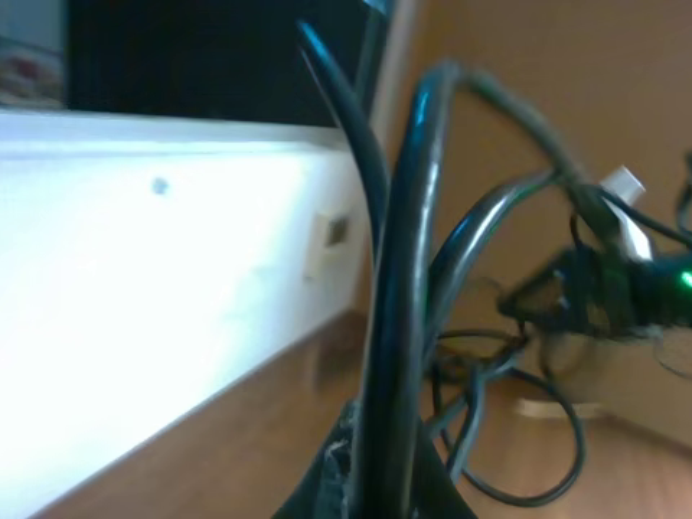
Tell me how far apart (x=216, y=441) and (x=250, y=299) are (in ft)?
0.661

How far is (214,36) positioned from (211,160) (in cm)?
81.4

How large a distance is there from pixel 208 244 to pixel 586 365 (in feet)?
2.408

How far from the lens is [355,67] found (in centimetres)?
88.3

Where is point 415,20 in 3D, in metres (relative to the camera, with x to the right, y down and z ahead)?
(0.138, -0.468, 0.905)

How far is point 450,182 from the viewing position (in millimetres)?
938

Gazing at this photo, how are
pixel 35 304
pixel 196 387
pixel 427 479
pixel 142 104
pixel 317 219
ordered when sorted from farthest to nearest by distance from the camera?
1. pixel 142 104
2. pixel 317 219
3. pixel 196 387
4. pixel 35 304
5. pixel 427 479

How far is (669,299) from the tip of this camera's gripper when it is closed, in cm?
32.6

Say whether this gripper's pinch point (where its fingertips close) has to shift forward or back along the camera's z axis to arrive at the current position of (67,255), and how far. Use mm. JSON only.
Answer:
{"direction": "forward", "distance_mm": 339}

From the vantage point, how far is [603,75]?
2.509 ft

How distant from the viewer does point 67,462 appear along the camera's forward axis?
0.514m

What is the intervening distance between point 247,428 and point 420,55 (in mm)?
744

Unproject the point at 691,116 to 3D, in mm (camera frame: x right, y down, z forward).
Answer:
(566, -236, 715)

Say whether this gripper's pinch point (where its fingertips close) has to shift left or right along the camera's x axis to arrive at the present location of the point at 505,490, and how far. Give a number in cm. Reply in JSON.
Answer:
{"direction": "right", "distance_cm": 21.5}

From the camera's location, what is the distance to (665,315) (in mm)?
329

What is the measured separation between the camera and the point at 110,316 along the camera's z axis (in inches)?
19.65

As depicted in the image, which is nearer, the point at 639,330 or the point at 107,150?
the point at 639,330

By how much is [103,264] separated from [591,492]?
0.711 metres

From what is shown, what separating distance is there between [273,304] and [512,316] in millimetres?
472

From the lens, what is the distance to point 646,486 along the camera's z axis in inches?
27.01

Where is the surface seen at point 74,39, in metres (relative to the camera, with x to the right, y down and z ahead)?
(-0.785, -0.639, 1.423)

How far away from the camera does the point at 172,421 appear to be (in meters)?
0.649

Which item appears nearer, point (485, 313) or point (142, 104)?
point (485, 313)

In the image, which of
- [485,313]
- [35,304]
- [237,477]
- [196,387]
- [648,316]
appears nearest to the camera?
[648,316]

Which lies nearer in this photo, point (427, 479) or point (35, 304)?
point (427, 479)

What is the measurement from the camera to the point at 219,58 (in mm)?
1210

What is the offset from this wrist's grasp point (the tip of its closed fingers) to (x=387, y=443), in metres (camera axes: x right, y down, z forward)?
(-0.001, -0.006, -0.025)
